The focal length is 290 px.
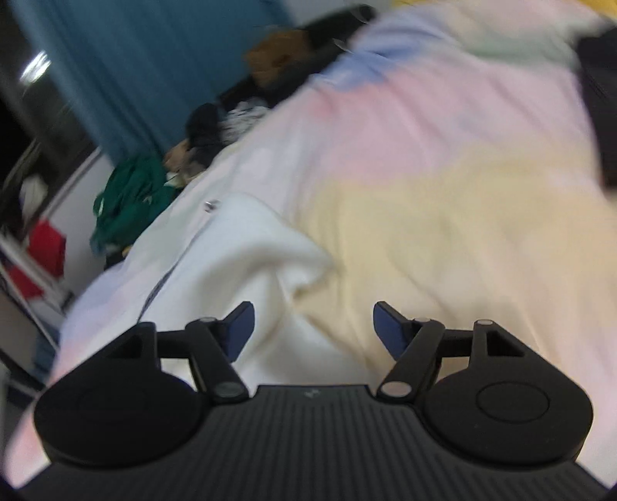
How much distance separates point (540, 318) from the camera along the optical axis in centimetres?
14.2

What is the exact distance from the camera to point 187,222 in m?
0.416

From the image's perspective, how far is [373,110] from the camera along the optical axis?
38.5 cm

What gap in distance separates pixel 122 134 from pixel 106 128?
0.109 meters

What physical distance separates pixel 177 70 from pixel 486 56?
62.28 inches

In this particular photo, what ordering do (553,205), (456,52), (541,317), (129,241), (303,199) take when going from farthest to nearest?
(129,241)
(456,52)
(303,199)
(553,205)
(541,317)

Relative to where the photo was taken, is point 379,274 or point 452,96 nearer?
point 379,274

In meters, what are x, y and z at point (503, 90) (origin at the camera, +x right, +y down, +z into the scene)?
(0.256, -0.208, 0.289)

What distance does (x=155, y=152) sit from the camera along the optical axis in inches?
52.67

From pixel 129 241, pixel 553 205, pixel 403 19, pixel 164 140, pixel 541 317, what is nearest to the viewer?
pixel 541 317

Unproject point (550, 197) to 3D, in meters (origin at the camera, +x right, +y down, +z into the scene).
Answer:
(0.202, -0.038, 0.184)

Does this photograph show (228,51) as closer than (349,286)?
No

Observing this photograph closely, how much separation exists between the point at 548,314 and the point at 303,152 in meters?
0.345

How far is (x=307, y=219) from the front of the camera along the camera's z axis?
0.954 feet

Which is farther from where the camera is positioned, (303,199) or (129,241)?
(129,241)

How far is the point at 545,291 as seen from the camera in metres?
0.150

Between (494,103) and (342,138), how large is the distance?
0.701 feet

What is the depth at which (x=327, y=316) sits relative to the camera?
209 millimetres

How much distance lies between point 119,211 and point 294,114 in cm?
98.2

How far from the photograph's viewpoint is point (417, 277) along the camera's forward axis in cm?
20.3

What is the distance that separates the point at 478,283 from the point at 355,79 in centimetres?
48.3

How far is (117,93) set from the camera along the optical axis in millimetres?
1115

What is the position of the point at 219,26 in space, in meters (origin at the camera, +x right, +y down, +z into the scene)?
(-0.588, -1.328, 1.324)
